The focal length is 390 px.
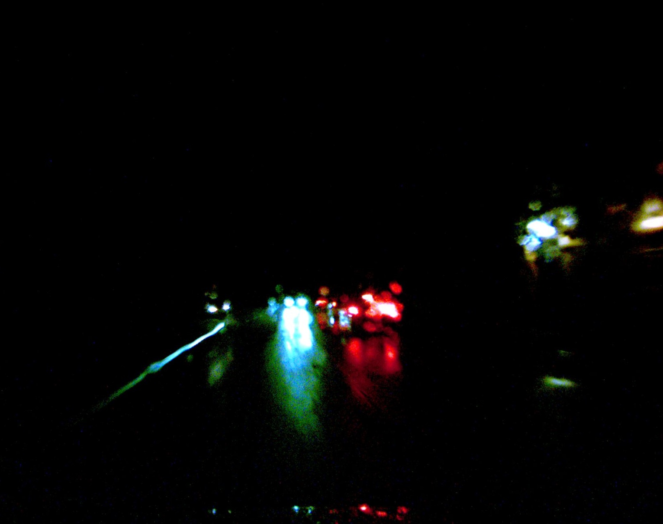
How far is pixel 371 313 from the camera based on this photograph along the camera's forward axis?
16.1m

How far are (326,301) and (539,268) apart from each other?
15243 mm

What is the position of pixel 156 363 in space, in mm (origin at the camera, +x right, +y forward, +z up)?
(-4544, 9310, -2645)

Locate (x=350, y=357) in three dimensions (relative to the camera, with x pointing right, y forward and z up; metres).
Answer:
(0.44, 10.35, -2.54)

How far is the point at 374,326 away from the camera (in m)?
16.1

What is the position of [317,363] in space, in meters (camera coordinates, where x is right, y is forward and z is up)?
(-0.39, 9.58, -2.53)

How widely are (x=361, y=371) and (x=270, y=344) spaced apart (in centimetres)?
583

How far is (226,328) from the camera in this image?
2140cm

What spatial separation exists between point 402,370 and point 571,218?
16003 millimetres

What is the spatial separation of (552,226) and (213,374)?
22.3 m

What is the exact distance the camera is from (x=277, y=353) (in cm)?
1135

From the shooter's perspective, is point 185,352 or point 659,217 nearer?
point 185,352

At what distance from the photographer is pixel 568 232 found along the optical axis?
71.5 ft

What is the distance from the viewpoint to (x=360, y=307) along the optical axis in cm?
1622

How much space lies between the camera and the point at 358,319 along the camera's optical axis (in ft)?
52.9

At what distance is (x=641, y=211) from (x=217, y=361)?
1898 cm

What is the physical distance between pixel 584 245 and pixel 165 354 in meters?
18.7

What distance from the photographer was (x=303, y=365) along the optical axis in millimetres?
9321

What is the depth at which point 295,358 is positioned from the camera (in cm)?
1029
